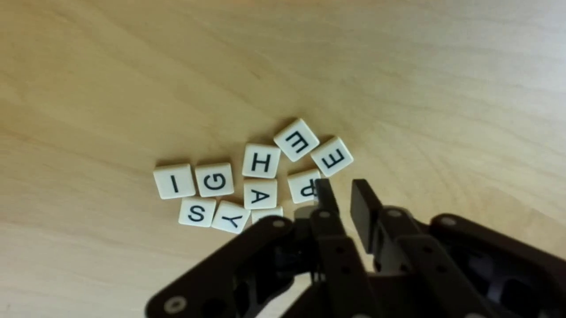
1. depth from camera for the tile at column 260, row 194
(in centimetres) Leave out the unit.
18.6
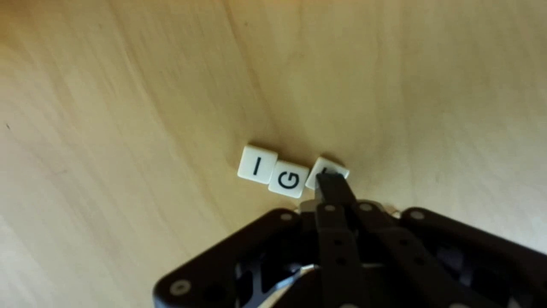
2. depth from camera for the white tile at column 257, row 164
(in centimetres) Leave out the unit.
17.0
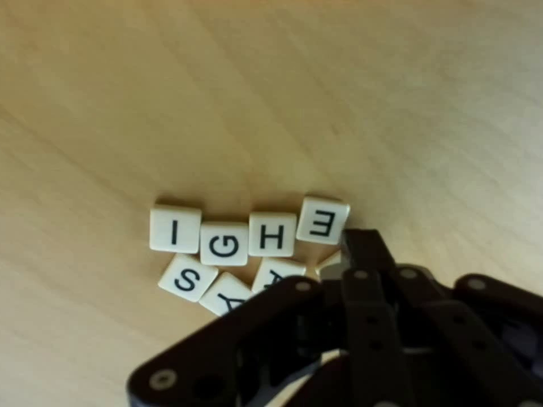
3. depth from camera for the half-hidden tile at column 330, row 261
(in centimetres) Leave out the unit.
17.8
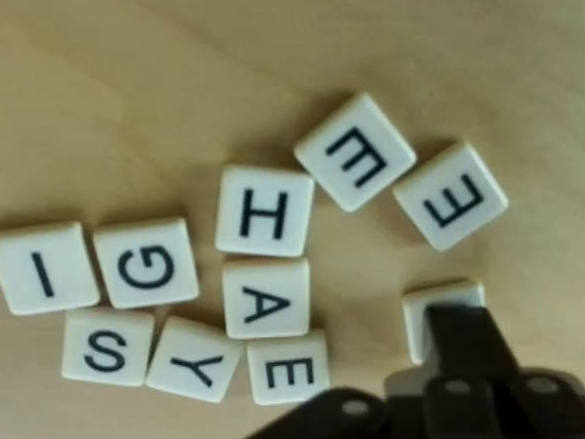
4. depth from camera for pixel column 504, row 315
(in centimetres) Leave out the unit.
17.5
